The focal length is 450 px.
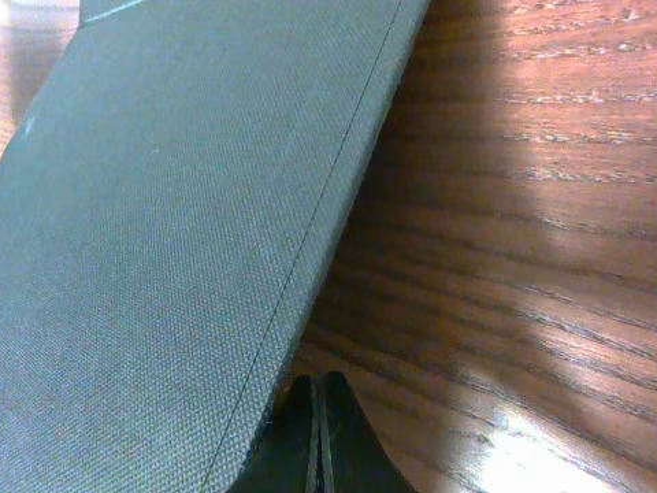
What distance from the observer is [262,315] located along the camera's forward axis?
0.260 ft

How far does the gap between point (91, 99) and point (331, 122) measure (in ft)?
0.389

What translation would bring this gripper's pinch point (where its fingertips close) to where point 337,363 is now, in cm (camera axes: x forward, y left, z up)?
(3.1, -0.6, 0.1)

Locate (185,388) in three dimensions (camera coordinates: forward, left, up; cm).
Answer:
(8.0, 2.6, -2.6)

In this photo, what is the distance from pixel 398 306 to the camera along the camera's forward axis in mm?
112

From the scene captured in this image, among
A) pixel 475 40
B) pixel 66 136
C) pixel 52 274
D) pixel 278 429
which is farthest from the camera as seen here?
pixel 66 136

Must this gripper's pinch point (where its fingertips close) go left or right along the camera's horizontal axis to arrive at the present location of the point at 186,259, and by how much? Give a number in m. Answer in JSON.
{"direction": "left", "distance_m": 0.027}

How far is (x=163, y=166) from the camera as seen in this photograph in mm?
116

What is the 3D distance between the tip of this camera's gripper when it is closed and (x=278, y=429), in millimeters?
25

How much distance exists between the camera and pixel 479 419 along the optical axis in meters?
0.101

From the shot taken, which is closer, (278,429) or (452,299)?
(278,429)

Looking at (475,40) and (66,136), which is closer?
(475,40)

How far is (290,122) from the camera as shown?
0.097 meters

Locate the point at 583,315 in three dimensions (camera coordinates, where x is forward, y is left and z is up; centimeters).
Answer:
(8.7, -4.9, -1.3)

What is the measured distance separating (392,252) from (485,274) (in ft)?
0.078

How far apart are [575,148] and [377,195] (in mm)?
46

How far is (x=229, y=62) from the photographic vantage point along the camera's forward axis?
0.393ft

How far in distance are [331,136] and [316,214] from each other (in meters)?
0.017

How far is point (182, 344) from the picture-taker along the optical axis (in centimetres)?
8.5

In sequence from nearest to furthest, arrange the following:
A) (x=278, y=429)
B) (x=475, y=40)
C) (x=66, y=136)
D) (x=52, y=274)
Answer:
(x=278, y=429) → (x=475, y=40) → (x=52, y=274) → (x=66, y=136)

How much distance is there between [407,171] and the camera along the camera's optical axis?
10.9 cm

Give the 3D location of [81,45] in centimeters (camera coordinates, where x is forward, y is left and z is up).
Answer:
(19.6, 11.2, 9.1)

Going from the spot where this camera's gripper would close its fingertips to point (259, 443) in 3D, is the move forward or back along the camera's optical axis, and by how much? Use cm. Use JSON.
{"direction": "back", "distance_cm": 2.4}

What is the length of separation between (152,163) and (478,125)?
3.29 inches

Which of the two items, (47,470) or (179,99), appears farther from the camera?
(179,99)

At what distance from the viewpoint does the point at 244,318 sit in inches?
3.18

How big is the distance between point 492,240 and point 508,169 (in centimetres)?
1.5
